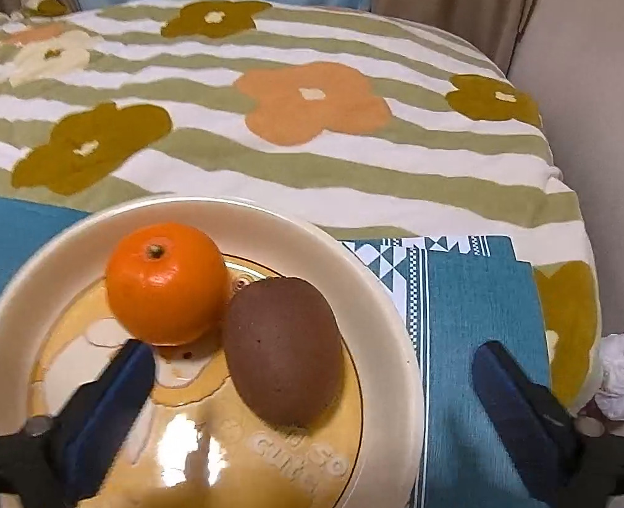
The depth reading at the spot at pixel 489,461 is fifteen centimetres.
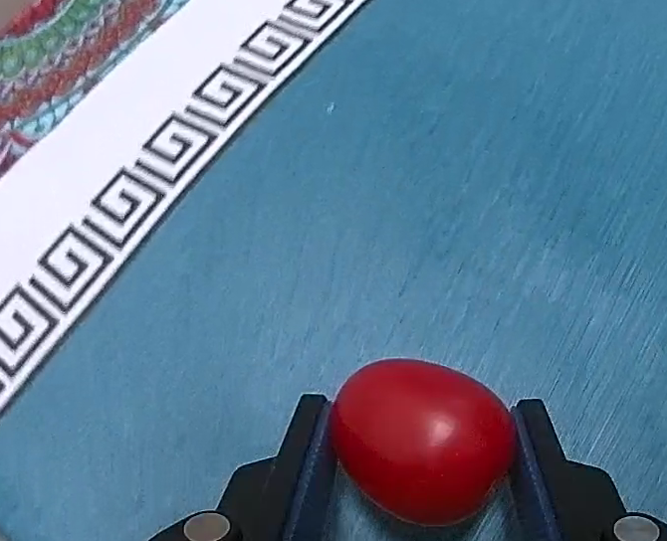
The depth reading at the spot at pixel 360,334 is sixteen centimetres.
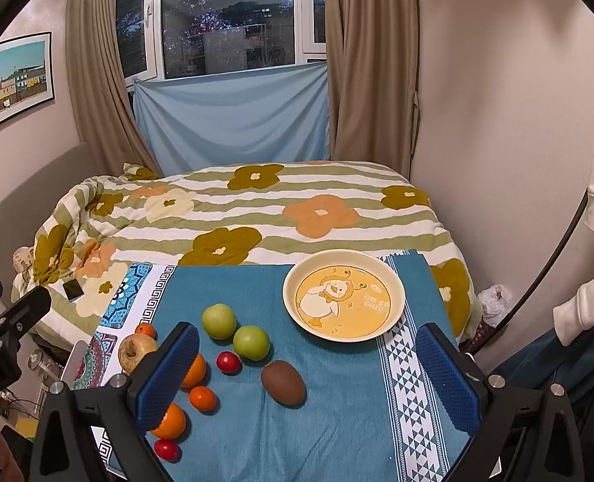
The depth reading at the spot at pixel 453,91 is eighty-eight centimetres.
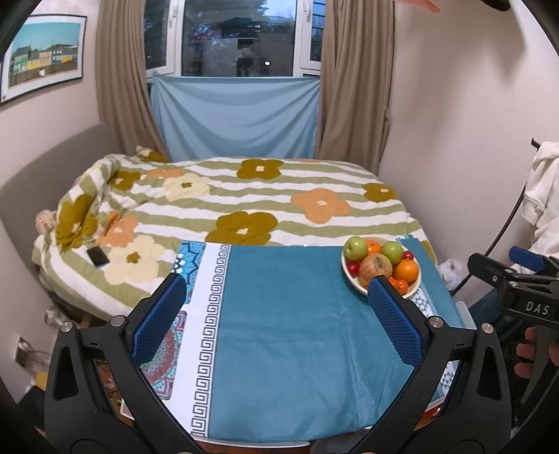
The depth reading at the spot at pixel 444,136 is eighty-three centimetres.
